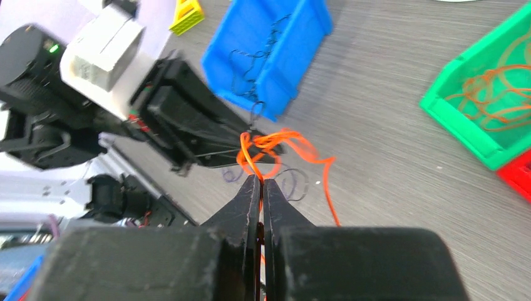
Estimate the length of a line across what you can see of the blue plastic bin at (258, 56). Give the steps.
Actual span: about 17.7 cm
Edges: (221, 21), (307, 67)
Apparent span = sqrt((307 - 221)^2 + (67 - 21)^2) = 98 px
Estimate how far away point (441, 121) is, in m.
0.350
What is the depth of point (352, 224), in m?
0.406
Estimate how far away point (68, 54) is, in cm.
16.6
